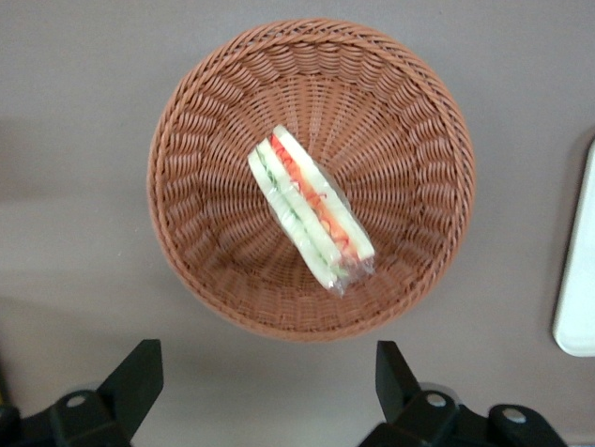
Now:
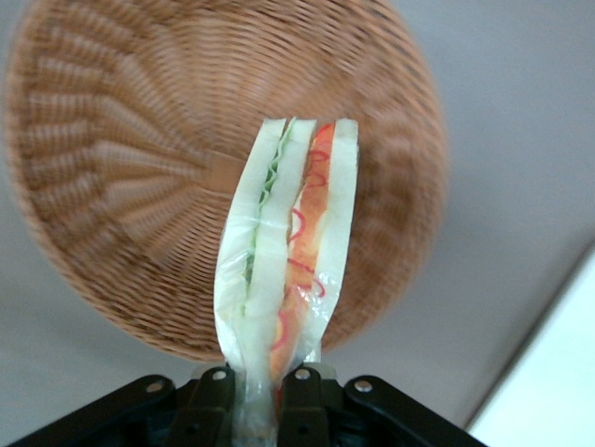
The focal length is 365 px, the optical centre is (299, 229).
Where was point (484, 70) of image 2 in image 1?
[462, 54]
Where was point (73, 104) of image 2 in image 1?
[187, 183]
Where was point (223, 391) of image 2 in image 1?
on the gripper
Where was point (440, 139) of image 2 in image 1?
[456, 109]
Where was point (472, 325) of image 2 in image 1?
[524, 238]
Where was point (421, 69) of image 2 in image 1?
[428, 70]
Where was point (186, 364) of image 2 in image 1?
[314, 358]
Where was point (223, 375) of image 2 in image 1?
on the gripper
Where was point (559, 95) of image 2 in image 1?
[520, 51]
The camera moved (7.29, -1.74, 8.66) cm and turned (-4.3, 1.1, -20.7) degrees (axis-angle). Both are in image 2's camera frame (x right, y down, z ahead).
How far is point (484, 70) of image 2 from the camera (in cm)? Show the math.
Same point in image 1: (462, 54)
Lens distortion: small
With the camera's turn undone = (462, 54) rotated by (4.3, -1.1, 20.7) degrees = (516, 92)
Parallax in x = 516 − 484 = 32 px
Pixels from centre = 516 − 299 = 217 px
Depth = (focal length × move right − pixels from centre × move ahead) / parallax = (365 × 7.29 − 217 × 8.66) / 32 = (2660.85 − 1879.22) / 32 = 781.63 / 32 = 24.4 cm
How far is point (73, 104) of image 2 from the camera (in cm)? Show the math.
Same point in image 1: (187, 183)
Lens distortion: small
With the camera's turn undone = (187, 183) rotated by (4.3, -1.1, 20.7) degrees = (207, 116)
Parallax in x = 207 − 73 = 134 px
Pixels from centre = 207 − 299 = -92 px
Depth = (focal length × move right − pixels from centre × move ahead) / parallax = (365 × 7.29 − (-92) × 8.66) / 134 = (2660.85 − (-796.72)) / 134 = 3457.57 / 134 = 25.8 cm
